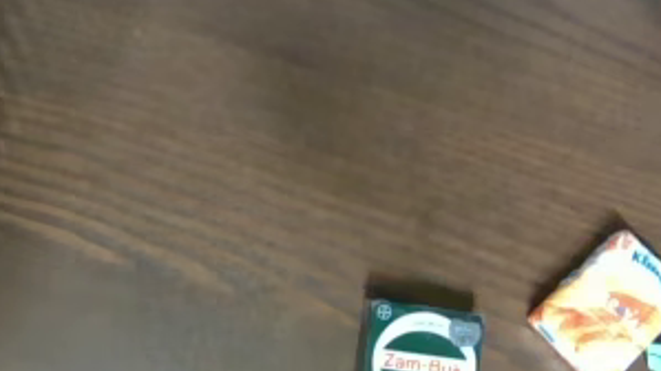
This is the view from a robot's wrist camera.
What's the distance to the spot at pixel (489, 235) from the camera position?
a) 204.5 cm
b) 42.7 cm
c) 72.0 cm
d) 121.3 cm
b

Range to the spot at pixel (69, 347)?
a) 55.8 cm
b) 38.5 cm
b

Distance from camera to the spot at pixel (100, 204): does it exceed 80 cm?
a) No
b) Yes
a

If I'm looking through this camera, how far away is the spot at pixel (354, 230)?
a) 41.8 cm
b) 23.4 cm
a

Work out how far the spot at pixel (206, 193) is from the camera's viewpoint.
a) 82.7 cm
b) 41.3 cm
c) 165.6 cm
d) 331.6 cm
b

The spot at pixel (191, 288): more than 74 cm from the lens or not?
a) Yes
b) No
b

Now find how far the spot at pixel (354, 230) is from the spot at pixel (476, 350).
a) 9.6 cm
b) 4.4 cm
a

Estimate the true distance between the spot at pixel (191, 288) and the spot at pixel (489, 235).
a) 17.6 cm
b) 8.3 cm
a

